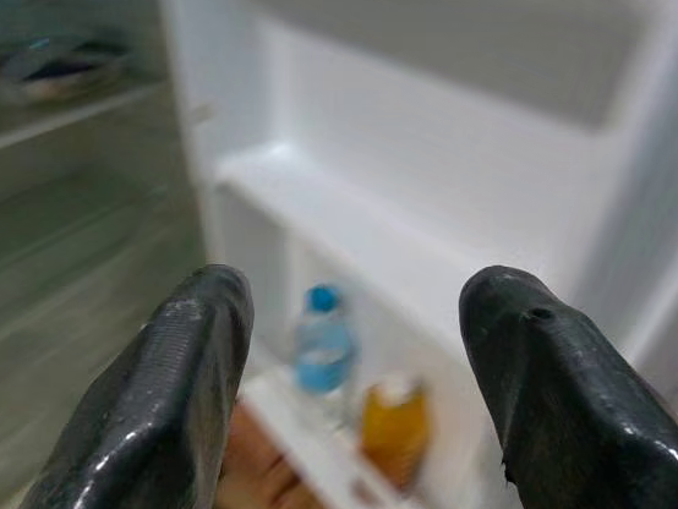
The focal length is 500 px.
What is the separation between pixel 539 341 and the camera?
72mm

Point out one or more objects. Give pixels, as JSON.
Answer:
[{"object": "orange juice bottle", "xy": [395, 428]}, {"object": "blue-capped water bottle", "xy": [323, 354]}]

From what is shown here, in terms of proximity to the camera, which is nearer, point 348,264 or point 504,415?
point 504,415

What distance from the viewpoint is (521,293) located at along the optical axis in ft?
0.276

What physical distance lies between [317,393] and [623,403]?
0.513m

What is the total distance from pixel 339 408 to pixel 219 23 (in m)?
0.425

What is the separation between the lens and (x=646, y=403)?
0.200 ft

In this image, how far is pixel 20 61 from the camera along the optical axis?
1.633ft

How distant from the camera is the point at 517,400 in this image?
0.079 meters

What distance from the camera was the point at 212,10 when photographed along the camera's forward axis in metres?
0.373

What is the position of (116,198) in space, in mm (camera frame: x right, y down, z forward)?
(-352, -88, 775)

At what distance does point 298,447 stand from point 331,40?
0.428 meters

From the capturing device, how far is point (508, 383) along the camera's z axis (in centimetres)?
8.3

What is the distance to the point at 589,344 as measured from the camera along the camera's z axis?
6.8 centimetres

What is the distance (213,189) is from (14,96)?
0.216 m

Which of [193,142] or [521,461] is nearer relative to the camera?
[521,461]

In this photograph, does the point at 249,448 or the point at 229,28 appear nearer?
the point at 229,28

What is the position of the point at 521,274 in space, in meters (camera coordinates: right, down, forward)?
(0.034, 0.004, 0.092)
